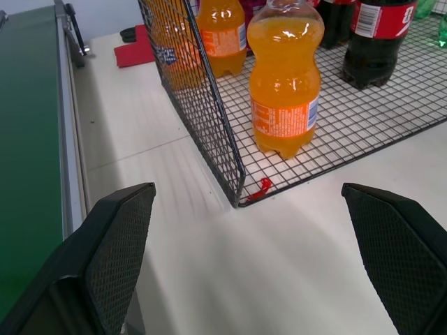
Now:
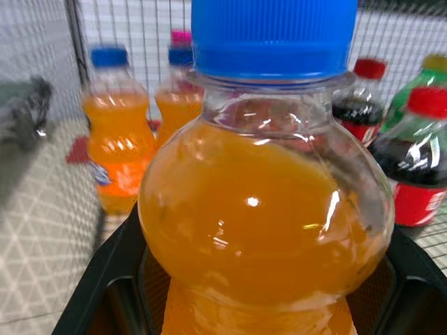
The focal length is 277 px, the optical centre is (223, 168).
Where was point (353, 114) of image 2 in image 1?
out of view
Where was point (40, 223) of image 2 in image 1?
[130, 106]
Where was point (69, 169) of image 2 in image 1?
[124, 71]
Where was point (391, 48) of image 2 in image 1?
out of view
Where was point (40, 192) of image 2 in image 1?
[115, 90]
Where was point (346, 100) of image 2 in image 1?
out of view
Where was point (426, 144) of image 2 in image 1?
out of view
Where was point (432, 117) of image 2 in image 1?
out of view
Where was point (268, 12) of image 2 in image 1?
out of view
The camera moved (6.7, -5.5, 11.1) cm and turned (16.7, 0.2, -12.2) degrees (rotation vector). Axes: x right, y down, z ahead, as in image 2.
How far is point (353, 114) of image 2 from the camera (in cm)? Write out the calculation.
Same point in image 1: out of view, so can't triangulate
Depth by eye ≈ 29.6 cm
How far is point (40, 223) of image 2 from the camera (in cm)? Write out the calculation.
Same point in image 1: (130, 106)
Lens distortion: small
Corrected for the turn = (130, 106) rotated by (-16.7, -0.2, 12.2) degrees = (138, 169)
Shift in x = 138 - 40 = 98 px
Pixels from centre = 138 - 223 = -85 px
Depth = (focal length · move right - pixels from centre · move ahead) / shift = (277 · 6.7 - (-85) · 11.1) / 98 = (1855.9 - (-943.5)) / 98 = 2799.4 / 98 = 28.6 cm
